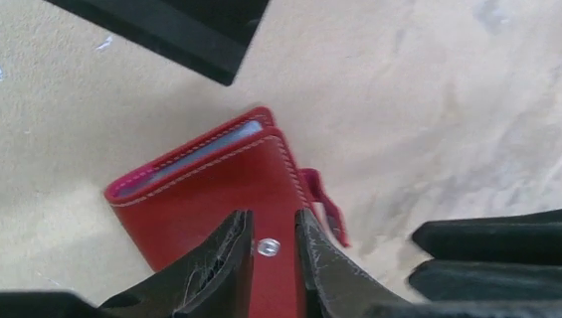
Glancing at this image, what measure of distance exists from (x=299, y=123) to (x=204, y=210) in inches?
2.81

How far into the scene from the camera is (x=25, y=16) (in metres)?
0.14

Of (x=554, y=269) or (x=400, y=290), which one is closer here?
(x=554, y=269)

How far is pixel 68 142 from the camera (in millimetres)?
161

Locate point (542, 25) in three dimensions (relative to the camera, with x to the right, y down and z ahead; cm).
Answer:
(19.2, -9.8, 30.2)

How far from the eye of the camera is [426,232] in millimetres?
172

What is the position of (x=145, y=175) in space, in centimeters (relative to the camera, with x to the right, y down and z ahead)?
(-5.5, 0.7, 17.5)

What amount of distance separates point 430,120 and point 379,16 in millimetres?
81

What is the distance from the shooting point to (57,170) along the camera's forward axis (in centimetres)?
16.2

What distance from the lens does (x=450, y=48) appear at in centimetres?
25.6

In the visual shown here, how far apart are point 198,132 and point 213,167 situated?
0.03 metres

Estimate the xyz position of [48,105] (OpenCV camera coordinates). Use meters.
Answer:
(-0.083, -0.019, 0.153)

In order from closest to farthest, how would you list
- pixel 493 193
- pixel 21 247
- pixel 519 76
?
pixel 21 247 → pixel 519 76 → pixel 493 193

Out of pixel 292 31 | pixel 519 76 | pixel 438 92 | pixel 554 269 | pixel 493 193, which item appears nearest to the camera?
pixel 554 269

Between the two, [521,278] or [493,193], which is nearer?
[521,278]

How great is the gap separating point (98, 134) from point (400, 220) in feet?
0.64

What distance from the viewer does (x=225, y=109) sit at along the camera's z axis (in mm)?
190

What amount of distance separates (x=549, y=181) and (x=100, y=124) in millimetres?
388

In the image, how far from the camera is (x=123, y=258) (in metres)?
0.19

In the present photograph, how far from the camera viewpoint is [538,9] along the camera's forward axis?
0.29 m

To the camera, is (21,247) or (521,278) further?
(21,247)

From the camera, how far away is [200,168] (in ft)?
0.53

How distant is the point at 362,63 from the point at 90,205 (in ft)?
0.48
